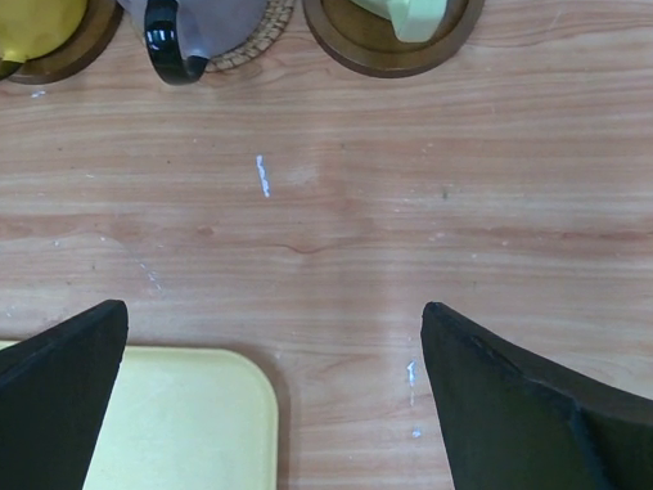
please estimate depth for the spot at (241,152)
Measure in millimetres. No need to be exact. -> 301 mm
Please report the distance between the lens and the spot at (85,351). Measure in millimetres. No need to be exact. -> 117 mm
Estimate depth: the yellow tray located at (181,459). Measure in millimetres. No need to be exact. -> 274 mm
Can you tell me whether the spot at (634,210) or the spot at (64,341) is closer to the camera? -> the spot at (64,341)
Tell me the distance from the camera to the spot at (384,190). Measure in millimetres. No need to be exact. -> 297 mm
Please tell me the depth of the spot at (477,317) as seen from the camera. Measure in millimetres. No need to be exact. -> 287 mm
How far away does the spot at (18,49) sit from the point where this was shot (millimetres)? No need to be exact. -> 280 mm
